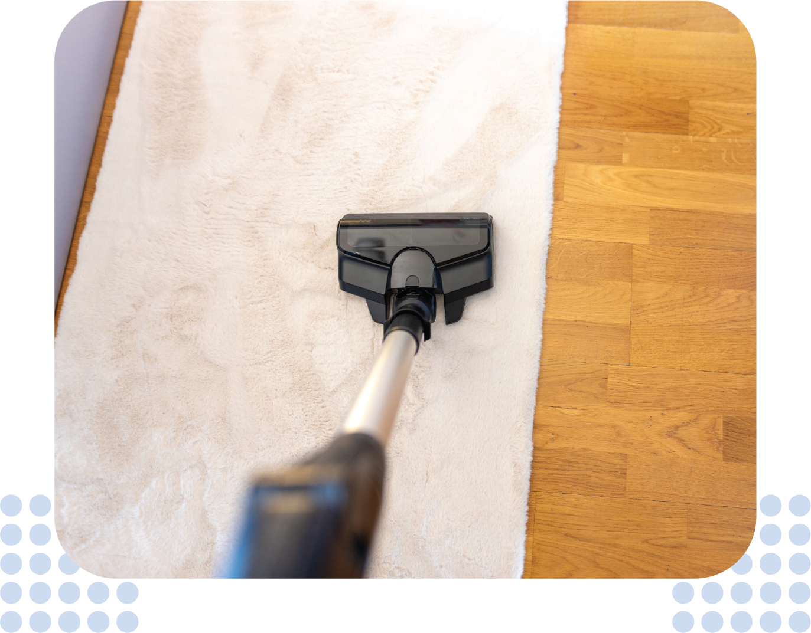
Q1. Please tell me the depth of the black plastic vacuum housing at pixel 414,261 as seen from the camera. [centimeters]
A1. 106.1 cm.

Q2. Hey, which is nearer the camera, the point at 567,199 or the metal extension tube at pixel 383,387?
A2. The metal extension tube at pixel 383,387.

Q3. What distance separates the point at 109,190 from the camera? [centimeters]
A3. It's roughly 119.8 cm from the lens.

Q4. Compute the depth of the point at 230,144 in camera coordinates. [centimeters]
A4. That's 119.6 cm.

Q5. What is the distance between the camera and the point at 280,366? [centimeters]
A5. Roughly 113.2 cm from the viewpoint.

